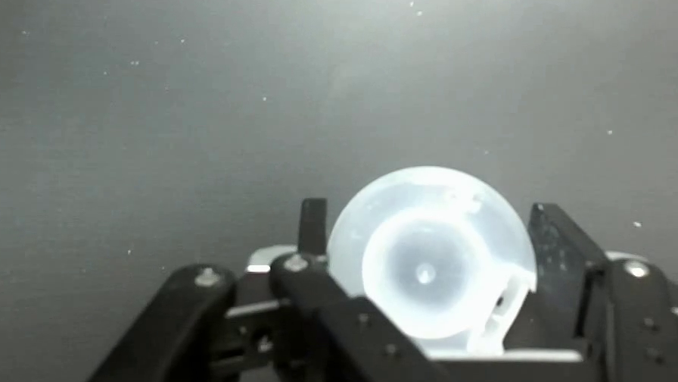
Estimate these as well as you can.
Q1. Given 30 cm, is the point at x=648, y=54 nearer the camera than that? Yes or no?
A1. Yes

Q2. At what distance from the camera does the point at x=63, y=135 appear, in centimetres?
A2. It's roughly 23.6 cm from the lens.

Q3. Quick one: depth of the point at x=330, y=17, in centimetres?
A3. Roughly 22.0 cm.

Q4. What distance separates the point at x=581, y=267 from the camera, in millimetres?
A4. Somewhere near 133 mm.

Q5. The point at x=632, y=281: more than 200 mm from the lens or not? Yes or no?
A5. No

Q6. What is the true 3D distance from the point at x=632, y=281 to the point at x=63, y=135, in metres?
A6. I'd say 0.219 m.

